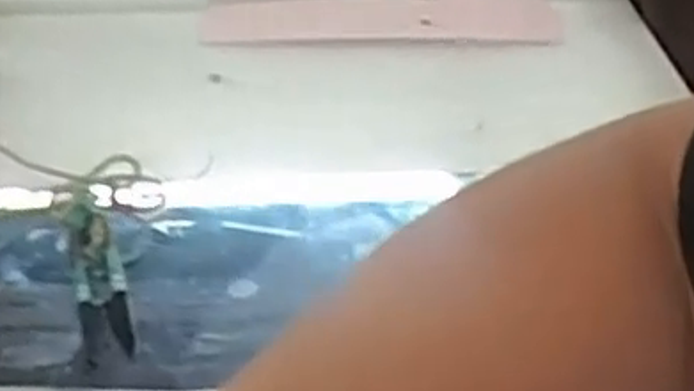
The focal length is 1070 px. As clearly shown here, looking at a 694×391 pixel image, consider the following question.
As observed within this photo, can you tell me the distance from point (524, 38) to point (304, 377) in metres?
0.493

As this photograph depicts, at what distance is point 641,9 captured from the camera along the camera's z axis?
724 mm

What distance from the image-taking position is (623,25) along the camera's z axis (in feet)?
2.408

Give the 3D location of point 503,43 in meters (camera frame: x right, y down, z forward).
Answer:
(0.106, -0.103, 0.726)

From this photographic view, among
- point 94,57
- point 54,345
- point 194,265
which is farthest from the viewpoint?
point 94,57

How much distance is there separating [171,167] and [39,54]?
0.450 ft

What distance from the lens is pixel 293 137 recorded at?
0.650 metres

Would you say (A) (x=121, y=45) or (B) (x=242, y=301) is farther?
(A) (x=121, y=45)

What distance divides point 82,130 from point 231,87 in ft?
0.315

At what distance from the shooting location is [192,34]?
2.487 ft

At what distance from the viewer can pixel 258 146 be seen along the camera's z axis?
65.3 centimetres

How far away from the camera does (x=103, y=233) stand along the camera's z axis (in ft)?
1.678

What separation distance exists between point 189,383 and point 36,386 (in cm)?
6.1

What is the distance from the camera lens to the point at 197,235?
51.9 centimetres

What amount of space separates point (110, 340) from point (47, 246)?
8.0 cm

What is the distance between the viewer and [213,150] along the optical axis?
0.655 m

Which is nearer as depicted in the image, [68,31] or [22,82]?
[22,82]

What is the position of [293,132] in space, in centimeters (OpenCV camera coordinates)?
(-3.2, -3.8, 65.2)

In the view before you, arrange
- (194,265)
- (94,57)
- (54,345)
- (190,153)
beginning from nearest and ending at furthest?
1. (54,345)
2. (194,265)
3. (190,153)
4. (94,57)

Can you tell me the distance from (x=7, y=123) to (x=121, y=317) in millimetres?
225

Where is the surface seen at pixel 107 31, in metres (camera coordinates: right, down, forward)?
(-0.170, -0.116, 0.761)

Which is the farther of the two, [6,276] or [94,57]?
[94,57]

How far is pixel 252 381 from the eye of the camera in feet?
0.930
